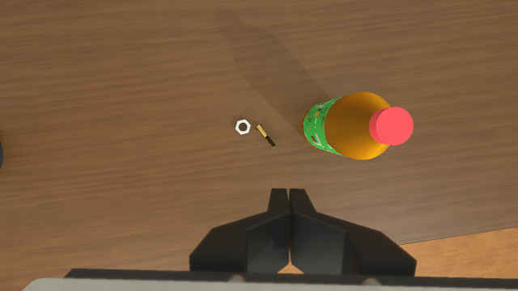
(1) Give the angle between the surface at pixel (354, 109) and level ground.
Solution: Approx. 63°.
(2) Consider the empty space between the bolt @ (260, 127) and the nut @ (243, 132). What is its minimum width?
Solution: Approx. 0.8 centimeters.
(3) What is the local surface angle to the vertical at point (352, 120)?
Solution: Approx. 27°.
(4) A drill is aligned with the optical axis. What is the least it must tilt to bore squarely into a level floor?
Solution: Approx. 5°.
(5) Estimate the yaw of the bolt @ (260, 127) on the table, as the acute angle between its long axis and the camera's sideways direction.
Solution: Approx. 51°.
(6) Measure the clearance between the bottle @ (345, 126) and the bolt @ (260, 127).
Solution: Approx. 4.3 centimeters.
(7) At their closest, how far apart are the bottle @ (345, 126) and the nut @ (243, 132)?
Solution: Approx. 7.4 centimeters.
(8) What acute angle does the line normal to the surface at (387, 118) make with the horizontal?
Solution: Approx. 90°.
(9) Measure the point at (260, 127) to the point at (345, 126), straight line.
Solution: Approx. 16.4 centimeters.
